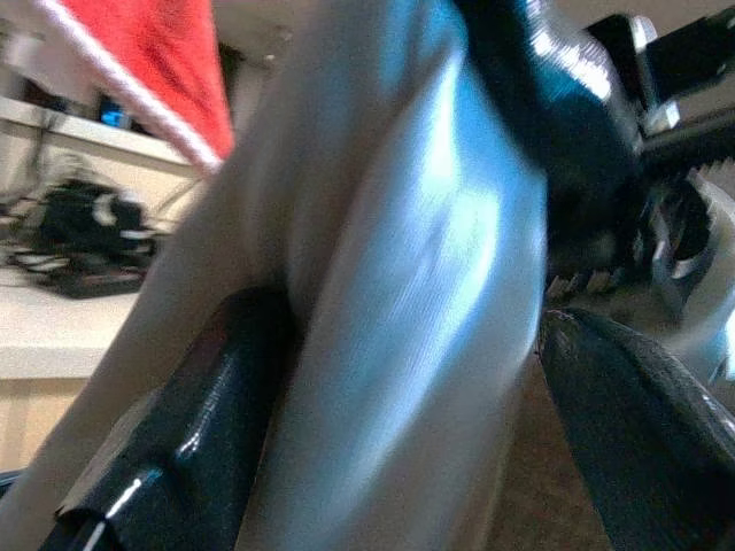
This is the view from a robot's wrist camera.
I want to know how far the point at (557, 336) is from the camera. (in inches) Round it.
Estimated at 4 inches.
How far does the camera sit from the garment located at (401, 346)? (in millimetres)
Looks like 77 millimetres.
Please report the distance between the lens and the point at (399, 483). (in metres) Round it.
That's 0.08 metres.
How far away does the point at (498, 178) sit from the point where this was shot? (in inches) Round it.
The point at (498, 178) sits about 3 inches away.
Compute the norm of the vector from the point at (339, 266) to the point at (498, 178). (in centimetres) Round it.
Estimated: 4 centimetres.
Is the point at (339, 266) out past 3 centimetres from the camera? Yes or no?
yes
